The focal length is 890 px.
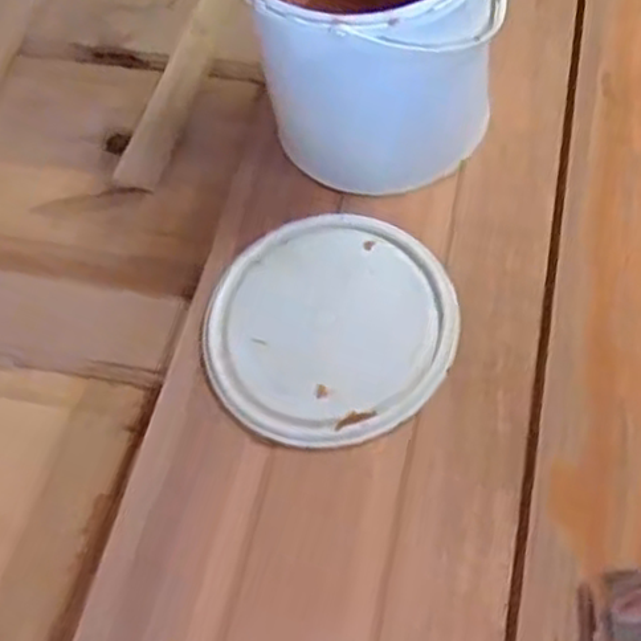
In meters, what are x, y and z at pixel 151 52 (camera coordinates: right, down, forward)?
(-0.161, -0.257, 0.848)

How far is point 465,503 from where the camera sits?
0.564 m

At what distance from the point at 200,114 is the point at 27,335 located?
0.765 ft

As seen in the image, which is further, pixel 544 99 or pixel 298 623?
pixel 544 99

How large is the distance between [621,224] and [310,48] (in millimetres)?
262

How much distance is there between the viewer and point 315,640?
0.545 metres

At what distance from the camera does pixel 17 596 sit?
2.045ft

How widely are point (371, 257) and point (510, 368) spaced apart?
13.0 cm

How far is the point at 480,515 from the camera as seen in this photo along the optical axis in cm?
56.0

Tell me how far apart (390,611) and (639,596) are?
0.474 ft

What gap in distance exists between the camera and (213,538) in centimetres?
58.1

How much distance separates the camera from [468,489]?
0.568 m

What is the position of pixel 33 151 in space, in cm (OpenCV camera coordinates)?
(-25.2, -15.1, 80.5)

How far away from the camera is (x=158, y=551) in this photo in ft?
1.909

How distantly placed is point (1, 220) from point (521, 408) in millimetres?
467

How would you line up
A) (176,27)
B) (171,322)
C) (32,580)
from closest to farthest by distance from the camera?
(32,580), (171,322), (176,27)

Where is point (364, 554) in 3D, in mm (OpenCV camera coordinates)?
(28, 140, 558)

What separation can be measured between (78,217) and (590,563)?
0.487 m

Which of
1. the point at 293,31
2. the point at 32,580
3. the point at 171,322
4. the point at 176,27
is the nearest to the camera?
the point at 293,31

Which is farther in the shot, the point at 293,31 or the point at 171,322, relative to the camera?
the point at 171,322

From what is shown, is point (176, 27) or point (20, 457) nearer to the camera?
point (20, 457)

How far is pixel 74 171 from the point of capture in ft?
2.578

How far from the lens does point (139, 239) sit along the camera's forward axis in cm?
74.1
